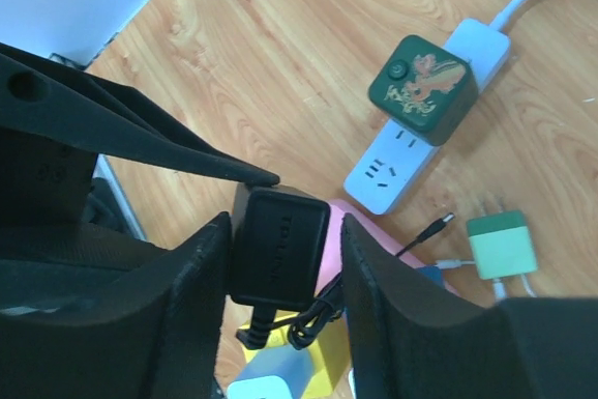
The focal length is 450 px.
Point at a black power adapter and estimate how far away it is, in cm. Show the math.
Location: (279, 217)
Edge pixels: (273, 323), (283, 186)
Apparent size = √((283 − 273)² + (323 − 186)²) = 137 px
Actual size ≈ 4.1 cm
Depth = focal length × actual size / apparent size = 450 × 4.1 / 137 = 13.5 cm
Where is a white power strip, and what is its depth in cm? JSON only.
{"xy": [391, 164], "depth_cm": 36.6}
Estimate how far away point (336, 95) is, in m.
0.43
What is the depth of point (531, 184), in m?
0.34
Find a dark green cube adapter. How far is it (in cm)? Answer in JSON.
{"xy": [422, 89], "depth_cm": 30.3}
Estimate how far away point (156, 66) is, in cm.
53.2
